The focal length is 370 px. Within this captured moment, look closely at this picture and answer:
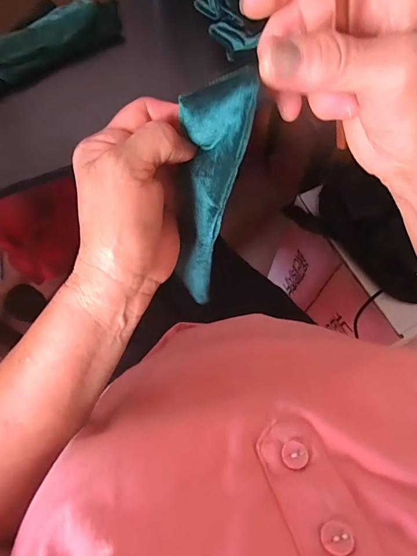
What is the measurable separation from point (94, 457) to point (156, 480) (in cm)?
4.5

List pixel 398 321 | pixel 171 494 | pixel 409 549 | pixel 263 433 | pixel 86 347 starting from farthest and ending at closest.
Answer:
pixel 398 321, pixel 86 347, pixel 263 433, pixel 171 494, pixel 409 549

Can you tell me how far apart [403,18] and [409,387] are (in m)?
0.180

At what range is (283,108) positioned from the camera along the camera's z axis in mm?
228

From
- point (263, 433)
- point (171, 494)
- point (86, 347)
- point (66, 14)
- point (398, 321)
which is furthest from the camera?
point (398, 321)

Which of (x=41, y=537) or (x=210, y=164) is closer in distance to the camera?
(x=41, y=537)

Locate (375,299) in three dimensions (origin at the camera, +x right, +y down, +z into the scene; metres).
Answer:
(0.291, 0.037, 0.646)

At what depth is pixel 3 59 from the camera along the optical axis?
42.6 centimetres

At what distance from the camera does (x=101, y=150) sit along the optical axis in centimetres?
21.4

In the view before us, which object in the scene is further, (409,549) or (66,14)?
(66,14)

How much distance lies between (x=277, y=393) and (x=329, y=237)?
0.514 metres

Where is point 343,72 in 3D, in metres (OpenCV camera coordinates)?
(0.059, -0.090, 0.162)

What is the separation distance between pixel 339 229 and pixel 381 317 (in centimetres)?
16.8

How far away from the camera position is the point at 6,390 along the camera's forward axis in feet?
0.735

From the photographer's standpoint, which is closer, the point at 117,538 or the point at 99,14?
the point at 117,538

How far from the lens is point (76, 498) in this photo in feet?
0.590

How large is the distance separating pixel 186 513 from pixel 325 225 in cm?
58.7

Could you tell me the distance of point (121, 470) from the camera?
184 mm

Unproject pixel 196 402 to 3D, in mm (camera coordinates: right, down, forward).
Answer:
(-7, 76, 227)

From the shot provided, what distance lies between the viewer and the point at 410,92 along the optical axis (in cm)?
16.4

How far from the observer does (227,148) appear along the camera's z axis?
0.700ft

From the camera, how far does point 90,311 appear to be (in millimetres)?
218

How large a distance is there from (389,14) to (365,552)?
9.03 inches
